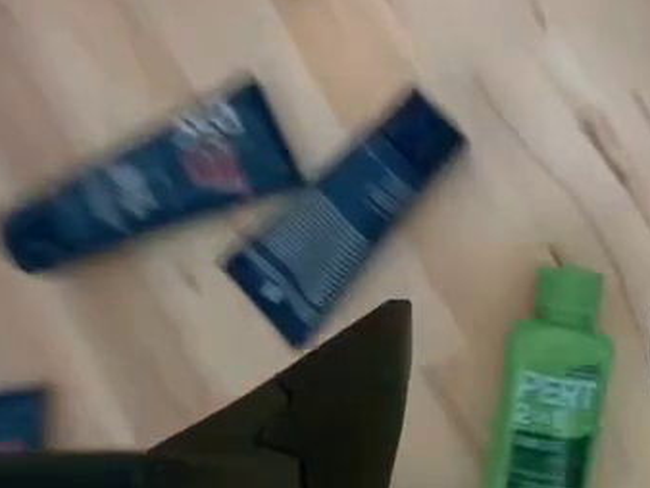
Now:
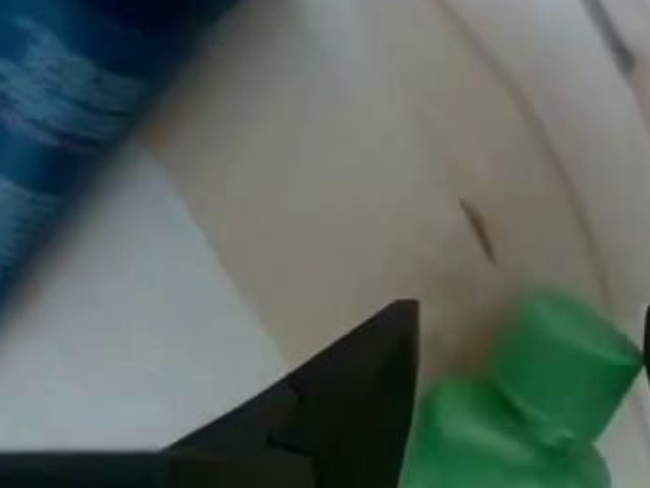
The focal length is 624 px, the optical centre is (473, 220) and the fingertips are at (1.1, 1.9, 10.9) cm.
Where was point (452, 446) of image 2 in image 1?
[531, 339]
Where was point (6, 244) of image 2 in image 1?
[345, 262]
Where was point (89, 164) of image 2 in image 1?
[386, 226]
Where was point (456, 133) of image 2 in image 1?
[544, 213]
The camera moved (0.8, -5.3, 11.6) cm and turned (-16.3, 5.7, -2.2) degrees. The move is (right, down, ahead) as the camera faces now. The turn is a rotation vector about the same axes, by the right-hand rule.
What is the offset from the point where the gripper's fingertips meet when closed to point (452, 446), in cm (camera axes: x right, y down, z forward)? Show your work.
In image 1: (531, 339)
Lens distortion: small
With the camera's turn undone = (531, 339) rotated by (16.3, -5.7, 2.2) degrees = (467, 161)
Disparity in y = 161 - 446 = -285 px
Pixels from centre = 161 - 220 = -59 px
Depth = (focal length * move down - pixels from centre * move ahead) / disparity = (624 * (-5.3) - (-59) * 11.6) / (-285) = (-3307.2 - (-684.4)) / (-285) = -2622.8 / (-285) = 9.2 cm
Right of the camera = (x - centre x) * depth / focal length = (452 - 473) * 9.2 / 624 = -0.3 cm
Down from the camera = (y - centre y) * depth / focal length = (446 - 220) * 9.2 / 624 = 3.3 cm
Offset = (right, down, depth) - fingertips = (-0.3, 3.3, 9.2) - (1.1, 1.9, 10.9) = (-1.4, 1.4, -1.7) cm
Is that point where the fingertips would close? yes
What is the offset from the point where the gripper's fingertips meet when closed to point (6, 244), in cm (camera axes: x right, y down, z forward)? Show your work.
In image 1: (345, 262)
Lens distortion: small
With the camera's turn undone = (345, 262) rotated by (16.3, -5.7, 2.2) degrees = (276, 74)
Disparity in x = 276 - 6 = 270 px
Pixels from centre = 276 - 473 = -197 px
Depth = (focal length * move right - pixels from centre * move ahead) / disparity = (624 * 0.8 - (-197) * 11.6) / 270 = (499.2 - (-2285.2)) / 270 = 2784.4 / 270 = 10.3 cm
Right of the camera = (x - centre x) * depth / focal length = (6 - 473) * 10.3 / 624 = -7.7 cm
Down from the camera = (y - centre y) * depth / focal length = (244 - 220) * 10.3 / 624 = 0.4 cm
Offset = (right, down, depth) - fingertips = (-7.7, 0.4, 10.3) - (1.1, 1.9, 10.9) = (-8.8, -1.5, -0.6) cm
Is that point where the fingertips would close? no
